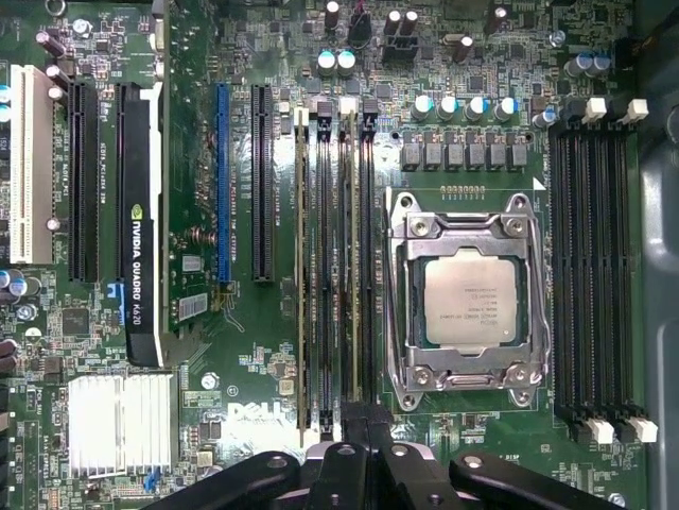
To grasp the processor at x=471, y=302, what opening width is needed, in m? 0.044 meters
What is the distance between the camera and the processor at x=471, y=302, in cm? 19.5 centimeters
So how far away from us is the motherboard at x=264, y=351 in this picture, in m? 0.197 meters
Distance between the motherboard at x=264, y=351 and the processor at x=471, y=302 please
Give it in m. 0.099 meters
